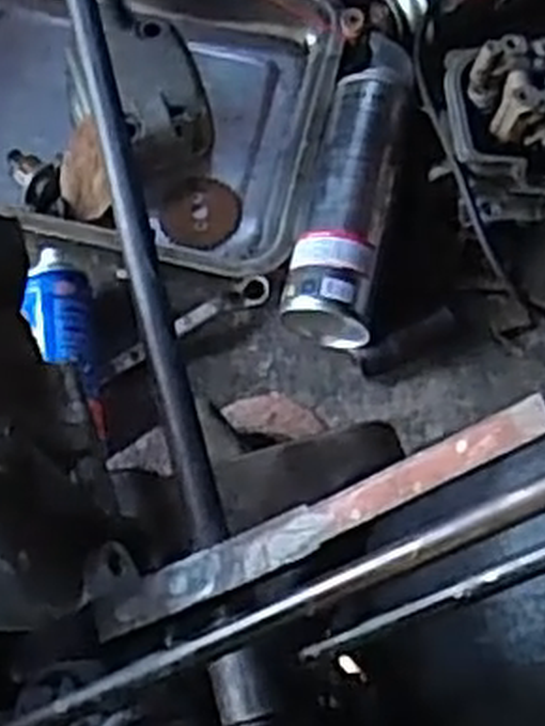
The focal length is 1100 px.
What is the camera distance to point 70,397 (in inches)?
13.28

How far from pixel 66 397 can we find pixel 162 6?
0.627m

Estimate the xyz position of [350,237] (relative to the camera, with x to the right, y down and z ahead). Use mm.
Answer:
(54, -86, 759)

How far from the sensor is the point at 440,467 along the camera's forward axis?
0.236 metres

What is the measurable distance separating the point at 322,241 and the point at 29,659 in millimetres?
520

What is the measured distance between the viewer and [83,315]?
0.767 meters

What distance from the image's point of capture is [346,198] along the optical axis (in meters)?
0.763

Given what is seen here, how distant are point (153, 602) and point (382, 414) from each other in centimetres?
54.2

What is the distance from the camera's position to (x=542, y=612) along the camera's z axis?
0.318 meters

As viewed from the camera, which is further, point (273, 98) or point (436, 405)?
point (273, 98)

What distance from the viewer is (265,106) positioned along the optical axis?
87.8 centimetres

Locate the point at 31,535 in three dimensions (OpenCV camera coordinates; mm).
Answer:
(-64, 45, 297)

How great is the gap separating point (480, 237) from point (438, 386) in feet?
0.370

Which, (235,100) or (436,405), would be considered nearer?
(436,405)

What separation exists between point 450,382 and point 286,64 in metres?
0.292

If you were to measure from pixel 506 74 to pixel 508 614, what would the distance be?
0.531m

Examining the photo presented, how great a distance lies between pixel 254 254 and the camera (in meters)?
0.818

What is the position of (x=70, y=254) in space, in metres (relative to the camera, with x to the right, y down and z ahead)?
(-0.148, -0.079, 0.795)

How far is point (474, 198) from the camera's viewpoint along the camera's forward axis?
799 mm

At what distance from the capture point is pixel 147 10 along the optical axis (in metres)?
0.888
